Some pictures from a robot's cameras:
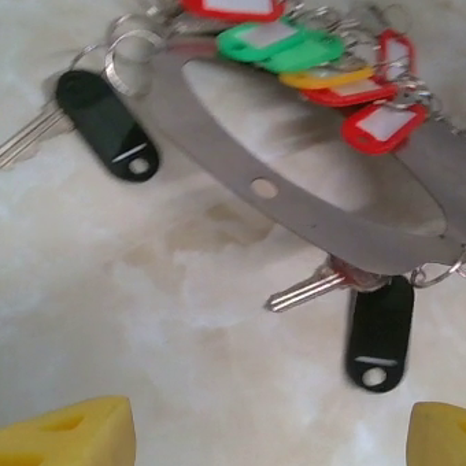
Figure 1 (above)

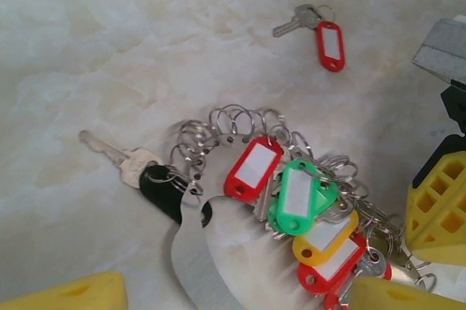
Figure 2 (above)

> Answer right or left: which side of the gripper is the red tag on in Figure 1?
right
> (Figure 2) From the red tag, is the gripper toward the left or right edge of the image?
left
